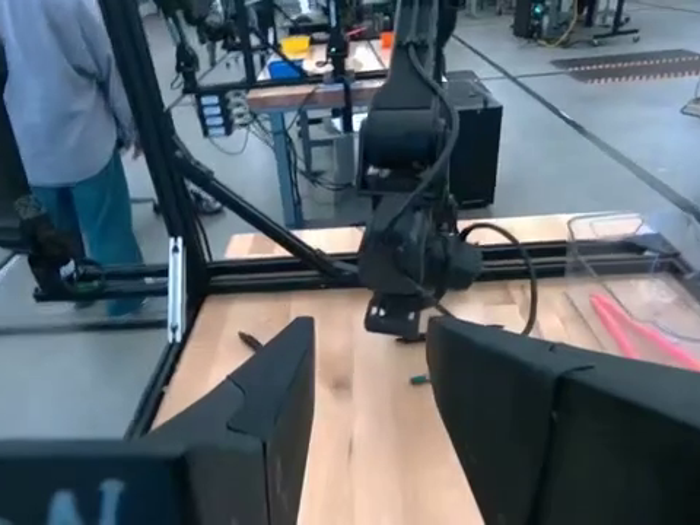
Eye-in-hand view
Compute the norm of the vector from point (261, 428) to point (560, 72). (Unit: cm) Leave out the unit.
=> 557
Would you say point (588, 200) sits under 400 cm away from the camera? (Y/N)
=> Y.
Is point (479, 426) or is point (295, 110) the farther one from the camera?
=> point (295, 110)
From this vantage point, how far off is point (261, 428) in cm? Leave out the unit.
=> 6
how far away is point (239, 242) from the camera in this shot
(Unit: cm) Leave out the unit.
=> 89
